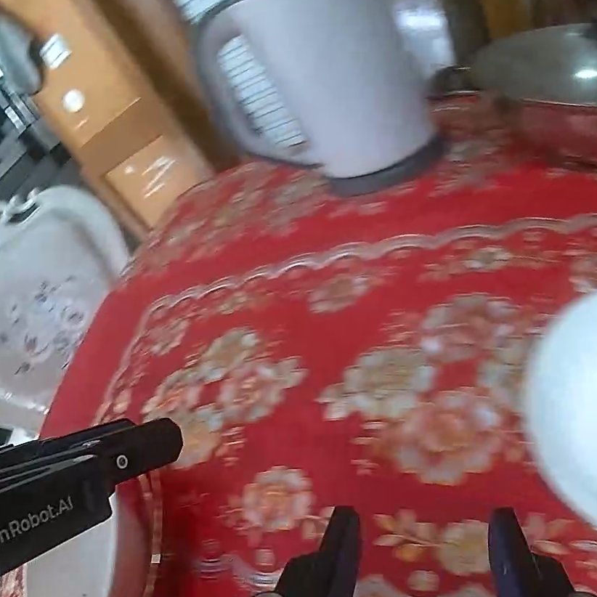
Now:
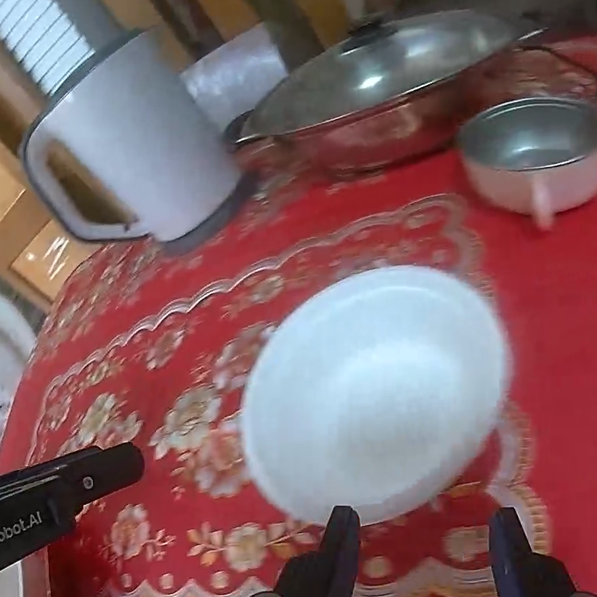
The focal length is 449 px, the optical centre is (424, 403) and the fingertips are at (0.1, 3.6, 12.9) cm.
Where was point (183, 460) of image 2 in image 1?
[373, 429]
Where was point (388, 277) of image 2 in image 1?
out of view
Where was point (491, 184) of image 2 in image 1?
out of view
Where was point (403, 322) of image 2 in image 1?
out of view
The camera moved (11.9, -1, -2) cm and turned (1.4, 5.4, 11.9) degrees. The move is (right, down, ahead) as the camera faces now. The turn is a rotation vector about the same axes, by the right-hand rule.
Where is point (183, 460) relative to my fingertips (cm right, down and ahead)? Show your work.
Match in image 1: (373, 429)
Lens distortion: too large to triangulate
Depth by eye: about 28.1 cm
Right of the camera: about -16.9 cm
Down from the camera: about 4.0 cm
Offset = (right, down, depth) - fingertips = (-16.9, 4.0, 28.1) - (0.1, 3.6, 12.9) = (-17.0, 0.4, 15.2) cm
Between the fingers? no
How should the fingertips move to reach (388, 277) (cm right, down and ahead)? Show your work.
Match in image 1: out of view, so can't triangulate
Depth by eye: about 22.6 cm
Right of the camera: about -1.9 cm
Down from the camera: about -6.6 cm
Offset = (right, down, depth) - fingertips = (-1.9, -6.6, 22.6) - (0.1, 3.6, 12.9) = (-2.0, -10.2, 9.7) cm
Between the fingers? no
